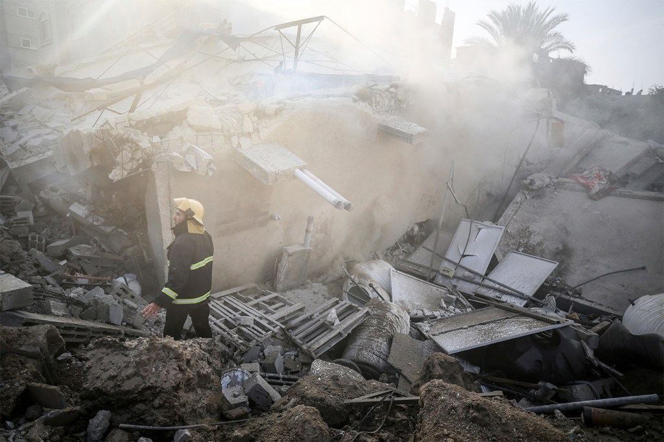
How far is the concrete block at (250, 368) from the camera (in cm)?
441.4
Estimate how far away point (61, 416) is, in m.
2.627
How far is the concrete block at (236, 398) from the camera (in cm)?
360.6
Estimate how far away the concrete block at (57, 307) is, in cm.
453.1
